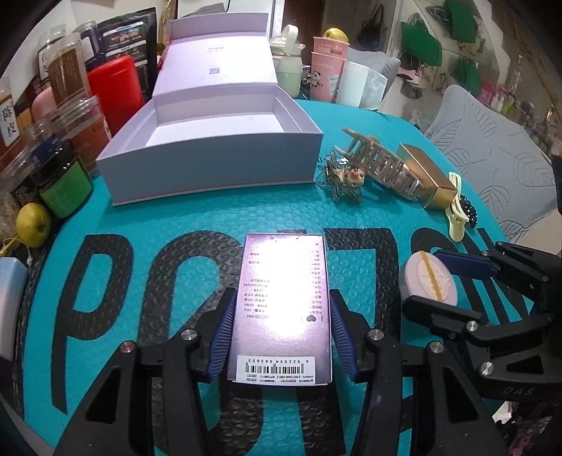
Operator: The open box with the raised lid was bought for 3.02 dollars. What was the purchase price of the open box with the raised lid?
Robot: The open box was bought for 3.02 dollars.
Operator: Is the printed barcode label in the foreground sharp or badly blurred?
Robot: Fairly sharp
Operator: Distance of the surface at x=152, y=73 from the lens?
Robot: Estimated at 28.4 centimetres.
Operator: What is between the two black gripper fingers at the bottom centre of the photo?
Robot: A flat purple box with a printed panel and a barcode is between the fingers.
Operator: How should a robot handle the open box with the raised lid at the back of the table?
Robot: Grip it gently by its sides so the walls aren't crushed and the lid isn't bent.
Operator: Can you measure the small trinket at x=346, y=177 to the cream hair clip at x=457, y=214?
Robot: Looks like 13.9 centimetres.
